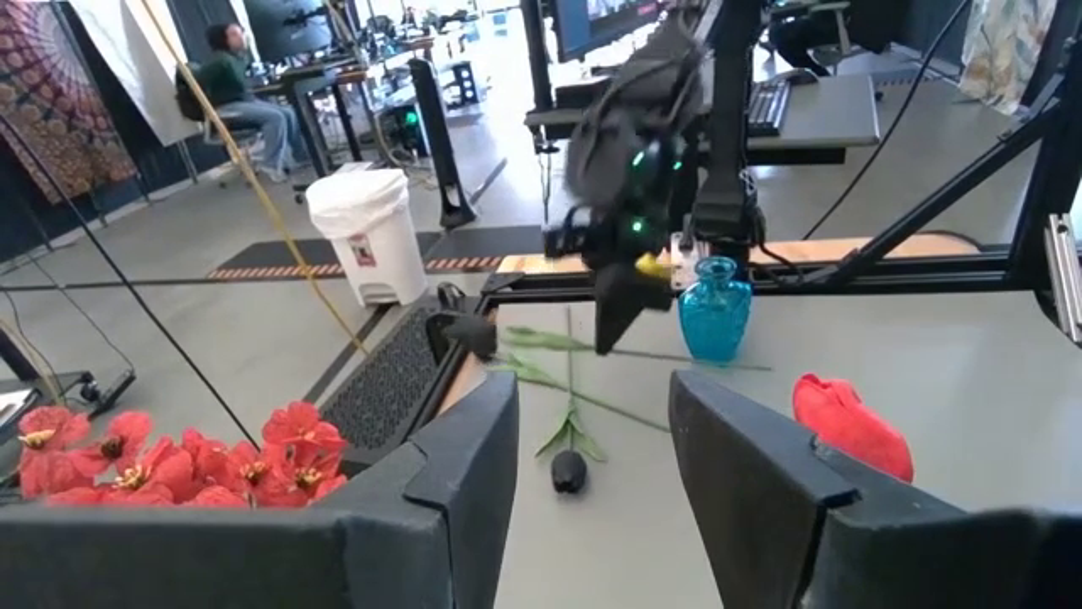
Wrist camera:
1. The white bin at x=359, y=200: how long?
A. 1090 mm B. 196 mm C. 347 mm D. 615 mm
D. 615 mm
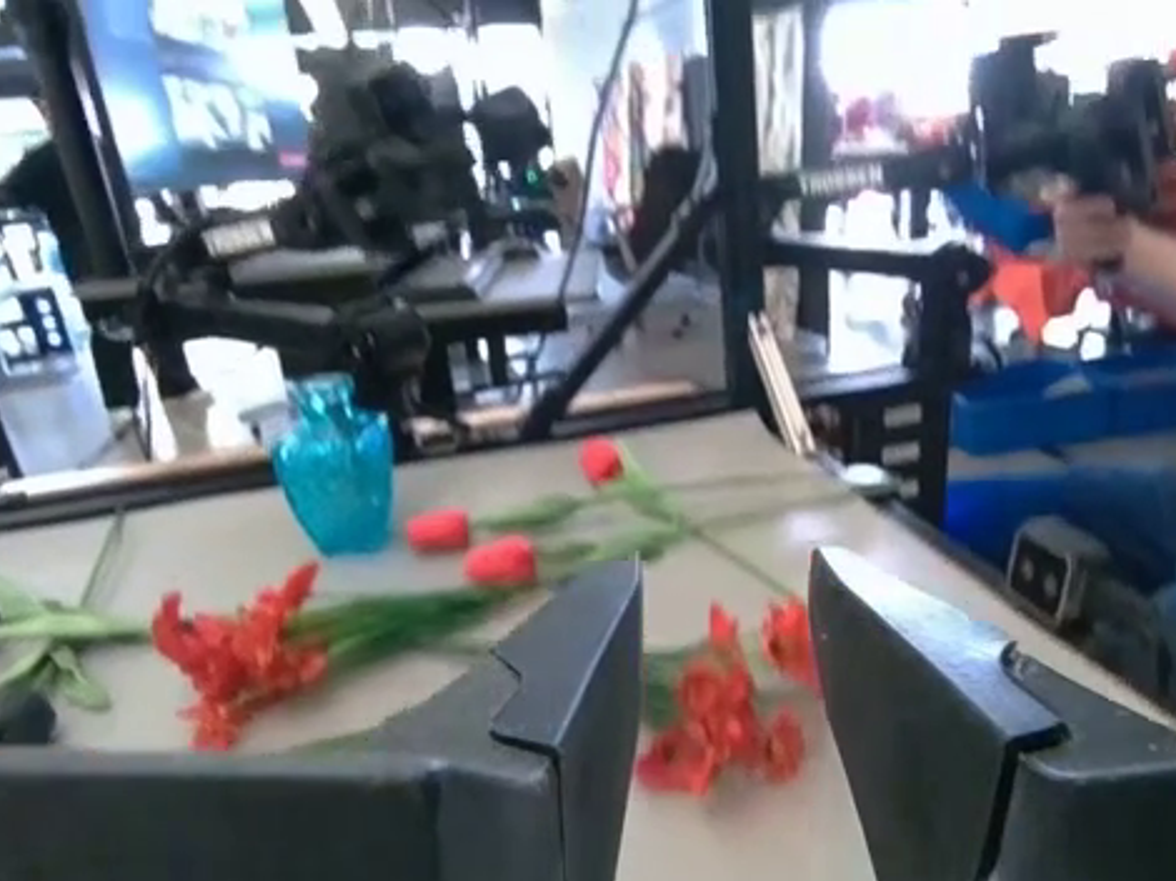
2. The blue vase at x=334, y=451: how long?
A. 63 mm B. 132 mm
B. 132 mm
